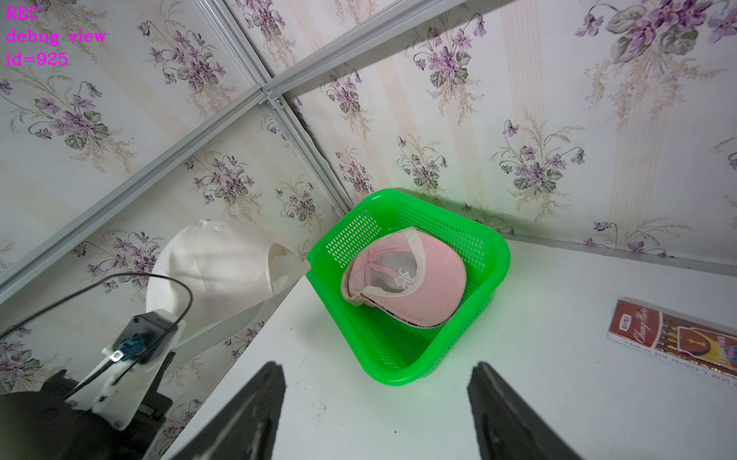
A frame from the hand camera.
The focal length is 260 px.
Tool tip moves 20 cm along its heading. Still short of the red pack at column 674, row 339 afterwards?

no

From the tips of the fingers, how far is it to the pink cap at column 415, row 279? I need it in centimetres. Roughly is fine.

42 cm

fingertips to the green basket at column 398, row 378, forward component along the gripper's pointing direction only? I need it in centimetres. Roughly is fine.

14 cm

